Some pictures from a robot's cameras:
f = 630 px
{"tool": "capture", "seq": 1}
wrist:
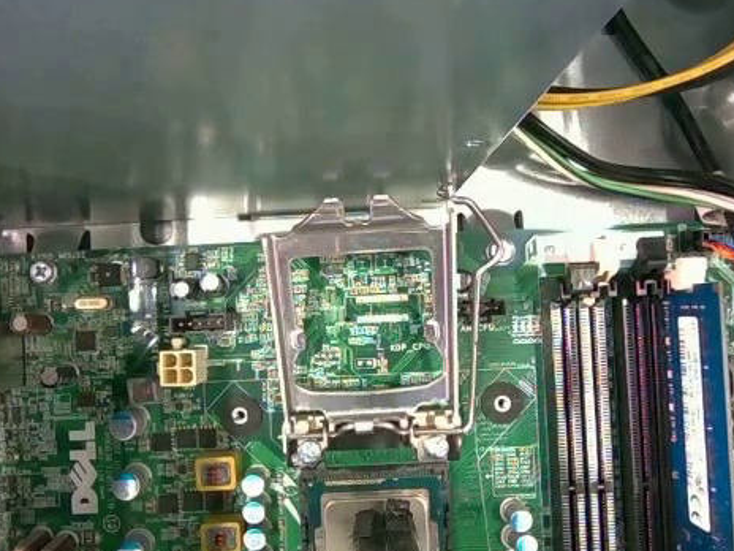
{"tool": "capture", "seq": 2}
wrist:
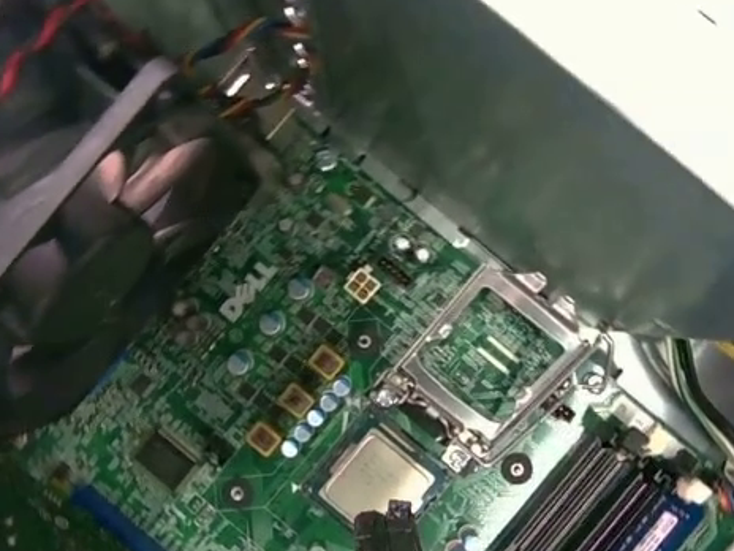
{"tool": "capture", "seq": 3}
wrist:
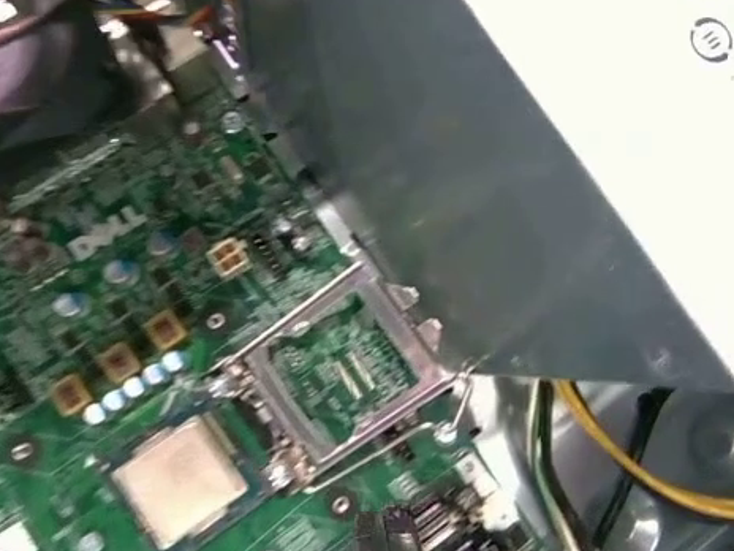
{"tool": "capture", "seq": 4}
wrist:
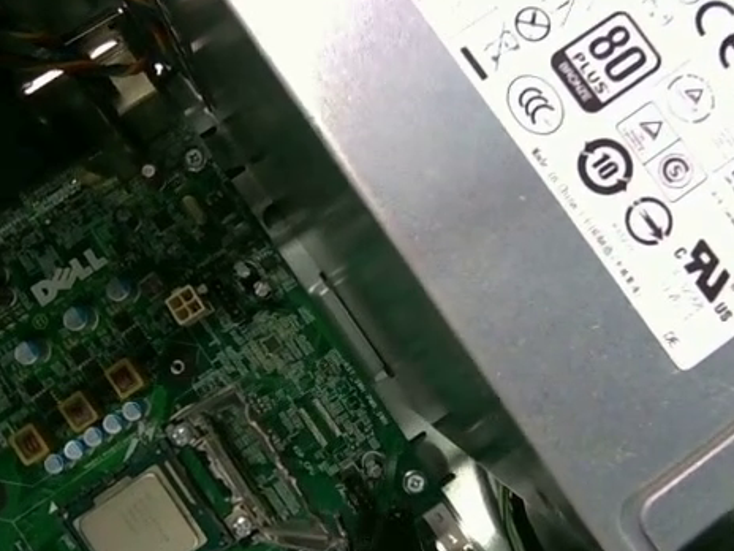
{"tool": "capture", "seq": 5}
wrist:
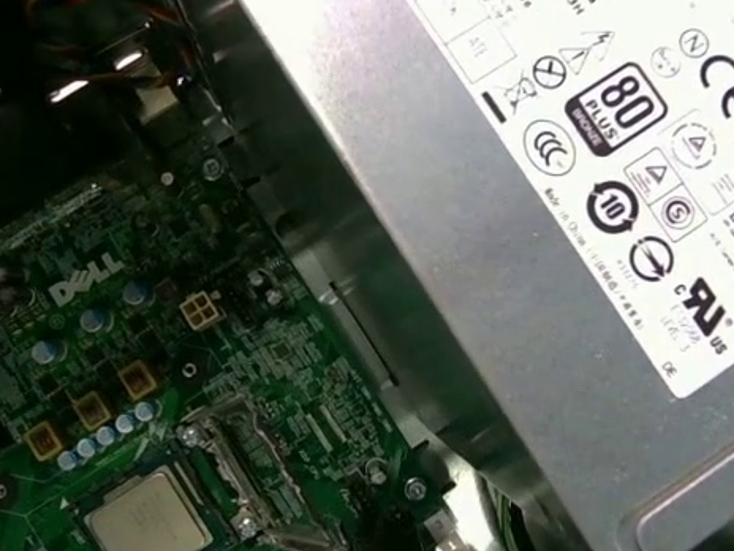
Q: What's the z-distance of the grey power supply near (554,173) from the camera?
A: Around 82 mm
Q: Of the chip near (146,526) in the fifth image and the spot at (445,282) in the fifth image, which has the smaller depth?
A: The spot at (445,282) in the fifth image
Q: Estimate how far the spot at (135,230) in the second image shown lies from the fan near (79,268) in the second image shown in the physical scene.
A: Around 16 mm
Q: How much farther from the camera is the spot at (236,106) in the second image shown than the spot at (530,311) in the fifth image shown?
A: 111 mm
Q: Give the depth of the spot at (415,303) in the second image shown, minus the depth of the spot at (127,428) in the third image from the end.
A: 36 mm
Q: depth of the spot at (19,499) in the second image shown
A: Around 201 mm
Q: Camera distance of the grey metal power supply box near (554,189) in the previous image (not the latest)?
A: Around 75 mm
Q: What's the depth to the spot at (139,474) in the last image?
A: Around 206 mm
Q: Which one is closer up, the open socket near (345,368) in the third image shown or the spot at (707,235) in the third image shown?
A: The spot at (707,235) in the third image shown
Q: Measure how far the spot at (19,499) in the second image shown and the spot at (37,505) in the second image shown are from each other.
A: Around 7 mm
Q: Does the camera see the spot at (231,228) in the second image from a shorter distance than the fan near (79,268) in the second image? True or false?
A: False
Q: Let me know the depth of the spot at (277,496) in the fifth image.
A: Around 211 mm
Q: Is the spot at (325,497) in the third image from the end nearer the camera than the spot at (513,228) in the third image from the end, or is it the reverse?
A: The spot at (513,228) in the third image from the end
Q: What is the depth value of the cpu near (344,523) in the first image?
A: Around 168 mm
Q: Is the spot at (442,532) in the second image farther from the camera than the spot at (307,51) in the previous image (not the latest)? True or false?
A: True
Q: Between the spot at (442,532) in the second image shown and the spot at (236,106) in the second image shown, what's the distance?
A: Around 169 mm
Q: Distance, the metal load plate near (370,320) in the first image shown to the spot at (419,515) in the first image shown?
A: Around 56 mm
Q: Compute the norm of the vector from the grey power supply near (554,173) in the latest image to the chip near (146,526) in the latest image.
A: Around 182 mm
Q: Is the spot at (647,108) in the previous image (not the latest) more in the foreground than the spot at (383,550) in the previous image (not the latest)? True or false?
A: True
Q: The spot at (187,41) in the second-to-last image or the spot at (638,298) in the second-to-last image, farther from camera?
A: The spot at (187,41) in the second-to-last image
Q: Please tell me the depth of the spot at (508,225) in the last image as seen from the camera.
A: Around 81 mm
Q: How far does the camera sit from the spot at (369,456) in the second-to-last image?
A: Around 209 mm
